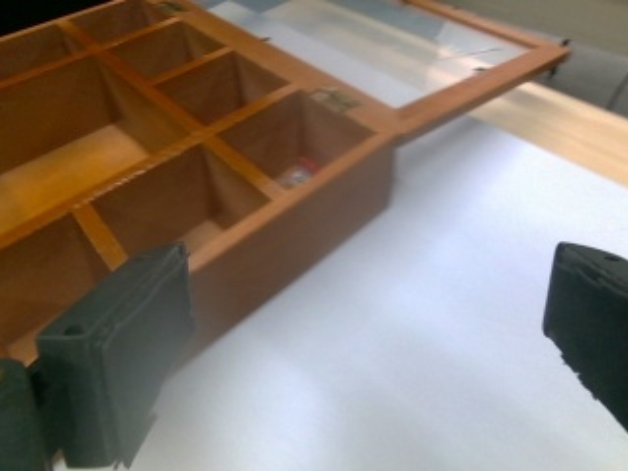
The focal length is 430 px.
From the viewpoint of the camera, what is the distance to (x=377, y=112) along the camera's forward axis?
21.3cm

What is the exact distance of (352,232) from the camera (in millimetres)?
222

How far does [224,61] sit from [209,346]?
0.170 m

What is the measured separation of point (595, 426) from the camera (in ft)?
0.508

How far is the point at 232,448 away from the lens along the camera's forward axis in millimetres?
161

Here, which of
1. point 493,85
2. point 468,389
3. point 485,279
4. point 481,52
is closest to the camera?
point 468,389

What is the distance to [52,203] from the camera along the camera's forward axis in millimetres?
253

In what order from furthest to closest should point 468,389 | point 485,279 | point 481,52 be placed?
1. point 481,52
2. point 485,279
3. point 468,389

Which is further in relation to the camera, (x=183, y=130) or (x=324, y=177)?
(x=183, y=130)

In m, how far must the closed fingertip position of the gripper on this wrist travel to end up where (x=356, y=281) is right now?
0.096

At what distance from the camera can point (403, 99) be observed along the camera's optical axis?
29.7 centimetres

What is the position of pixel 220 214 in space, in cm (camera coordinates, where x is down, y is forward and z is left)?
(-1.1, 23.6, 5.1)

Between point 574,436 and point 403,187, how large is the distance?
145 mm

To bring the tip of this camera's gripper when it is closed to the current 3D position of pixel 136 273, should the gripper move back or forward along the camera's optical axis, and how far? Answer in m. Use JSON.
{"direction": "back", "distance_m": 0.030}

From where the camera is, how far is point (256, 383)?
0.177m

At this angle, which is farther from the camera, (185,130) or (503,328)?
(185,130)

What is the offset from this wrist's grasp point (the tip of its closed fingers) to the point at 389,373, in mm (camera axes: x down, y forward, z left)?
(51, 63, -18)

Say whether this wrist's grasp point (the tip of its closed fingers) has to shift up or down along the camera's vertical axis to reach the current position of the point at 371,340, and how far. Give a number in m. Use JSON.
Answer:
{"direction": "down", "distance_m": 0.039}

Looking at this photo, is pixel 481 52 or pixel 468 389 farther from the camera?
pixel 481 52

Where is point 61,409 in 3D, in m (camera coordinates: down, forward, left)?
(0.026, 0.064, 0.037)

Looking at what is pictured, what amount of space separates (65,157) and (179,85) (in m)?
0.095

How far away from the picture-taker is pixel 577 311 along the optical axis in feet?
0.274

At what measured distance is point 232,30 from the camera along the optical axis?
0.285 metres

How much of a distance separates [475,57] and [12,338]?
315mm

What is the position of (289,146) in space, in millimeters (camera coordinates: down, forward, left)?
(-51, 247, 14)

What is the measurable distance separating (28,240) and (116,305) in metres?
0.130

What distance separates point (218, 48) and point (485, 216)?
0.193 meters
